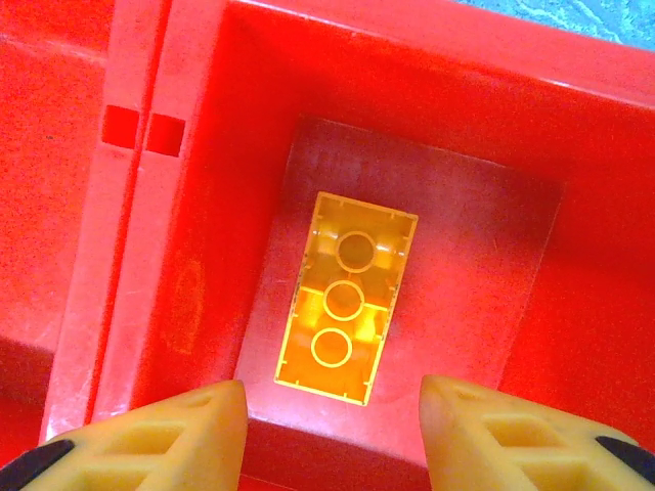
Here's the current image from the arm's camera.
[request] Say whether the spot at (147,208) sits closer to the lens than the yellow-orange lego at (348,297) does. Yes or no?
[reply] yes
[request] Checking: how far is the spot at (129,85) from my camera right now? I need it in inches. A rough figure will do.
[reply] 3
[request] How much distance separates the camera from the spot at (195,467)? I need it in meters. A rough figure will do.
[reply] 0.06
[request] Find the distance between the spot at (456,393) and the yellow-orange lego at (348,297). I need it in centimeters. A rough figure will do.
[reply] 5
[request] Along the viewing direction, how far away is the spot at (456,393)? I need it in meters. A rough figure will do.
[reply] 0.08
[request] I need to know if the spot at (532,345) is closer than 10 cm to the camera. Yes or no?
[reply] no
